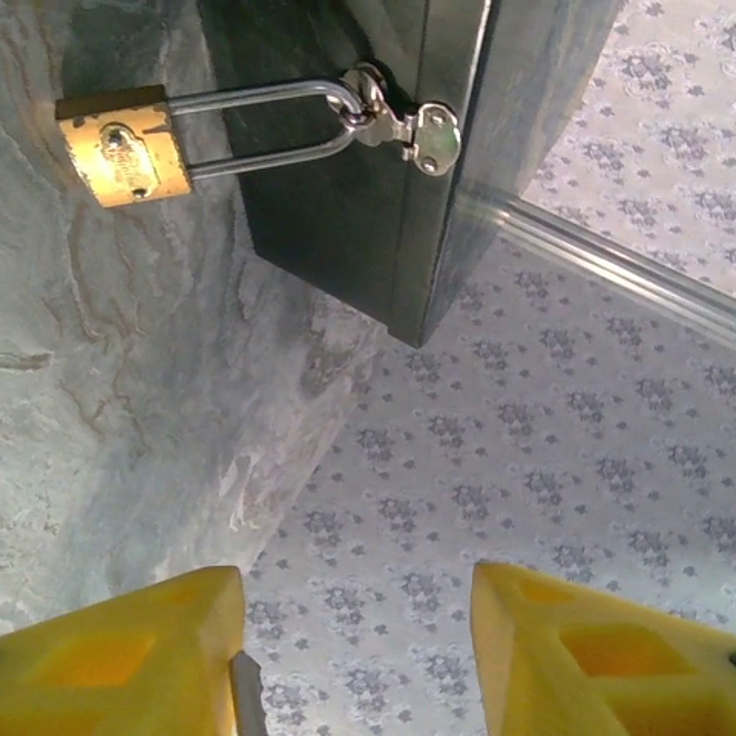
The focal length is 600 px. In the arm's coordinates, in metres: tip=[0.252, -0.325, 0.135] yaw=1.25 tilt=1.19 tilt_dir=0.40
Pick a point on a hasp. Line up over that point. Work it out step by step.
Hasp: at (417, 134)
Going straight down, the gripper lands: left of the picture
Offset right in the picture ≈ 0.102 m
Offset up in the picture ≈ -0.023 m
Picture right, in the arm's axes = (cos(yaw), sin(yaw)) = (cos(1.25), sin(1.25)) = (0.315, 0.949)
Picture up, in the arm's axes = (-sin(yaw), cos(yaw)) = (-0.949, 0.315)
Move = offset right × picture right + offset up × picture up = 0.102 × (0.315, 0.949) + (-0.023) × (-0.949, 0.315) = (0.054, 0.090) m
Goal = tip + move = (0.252, -0.325) + (0.054, 0.090) = (0.306, -0.235) m
Distance to move = √(0.054² + 0.090²) = 0.105 m
Already lined up (within 0.02 m)? 0.105 ≥ 0.02, so no
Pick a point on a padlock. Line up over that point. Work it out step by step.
Padlock: at (120, 147)
Going straight down, the gripper lands: left of the picture
Offset right in the picture ≈ 0.057 m
Offset up in the picture ≈ -0.017 m
Picture right, in the arm's axes = (cos(yaw), sin(yaw)) = (cos(1.25), sin(1.25)) = (0.315, 0.949)
Picture up, in the arm's axes = (-sin(yaw), cos(yaw)) = (-0.949, 0.315)
Move = offset right × picture right + offset up × picture up = 0.057 × (0.315, 0.949) + (-0.017) × (-0.949, 0.315) = (0.034, 0.049) m
Goal = tip + move = (0.252, -0.325) + (0.034, 0.049) = (0.286, -0.276) m
Distance to move = √(0.034² + 0.049²) = 0.060 m
Already lined up (within 0.02 m)? 0.060 ≥ 0.02, so no
